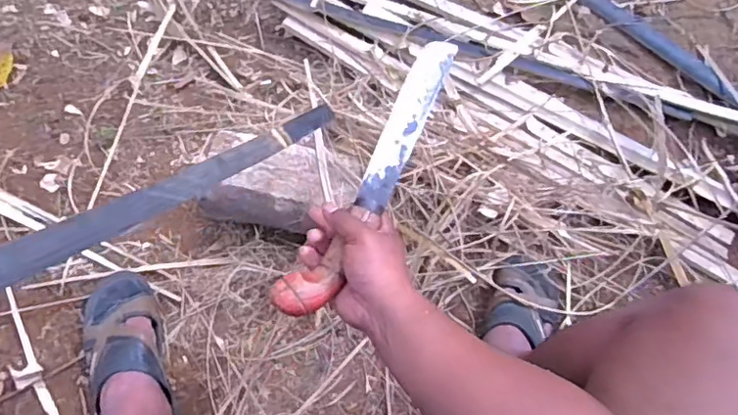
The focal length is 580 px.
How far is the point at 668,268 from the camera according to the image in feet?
3.088

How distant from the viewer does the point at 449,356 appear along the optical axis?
1.508 feet

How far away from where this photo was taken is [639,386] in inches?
17.61

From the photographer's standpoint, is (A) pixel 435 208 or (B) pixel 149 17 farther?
(B) pixel 149 17

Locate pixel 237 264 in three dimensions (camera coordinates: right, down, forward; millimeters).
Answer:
(-201, 87, 890)

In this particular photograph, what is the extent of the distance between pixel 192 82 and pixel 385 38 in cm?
34.0

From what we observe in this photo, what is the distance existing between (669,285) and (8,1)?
4.039ft

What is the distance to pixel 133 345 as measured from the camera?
2.551 ft

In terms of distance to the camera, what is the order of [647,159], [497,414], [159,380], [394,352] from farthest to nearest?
1. [647,159]
2. [159,380]
3. [394,352]
4. [497,414]

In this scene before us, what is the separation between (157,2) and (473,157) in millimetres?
628

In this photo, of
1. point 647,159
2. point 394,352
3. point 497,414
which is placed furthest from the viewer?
point 647,159

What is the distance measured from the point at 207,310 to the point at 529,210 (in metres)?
0.519

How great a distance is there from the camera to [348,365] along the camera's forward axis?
0.866 m

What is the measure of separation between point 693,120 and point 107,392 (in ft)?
3.432

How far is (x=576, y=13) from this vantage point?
1.081 meters

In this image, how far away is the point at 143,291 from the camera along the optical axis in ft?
2.780

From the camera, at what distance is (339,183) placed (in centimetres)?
82.6

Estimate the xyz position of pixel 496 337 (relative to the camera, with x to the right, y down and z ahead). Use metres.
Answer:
(0.189, 0.192, 0.862)

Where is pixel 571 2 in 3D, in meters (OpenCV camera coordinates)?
(0.376, -0.381, 1.083)

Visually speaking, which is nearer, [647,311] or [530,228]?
[647,311]

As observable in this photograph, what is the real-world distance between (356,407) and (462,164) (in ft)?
1.341

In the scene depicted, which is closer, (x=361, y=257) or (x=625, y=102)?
(x=361, y=257)

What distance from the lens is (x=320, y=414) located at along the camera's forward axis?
0.843m
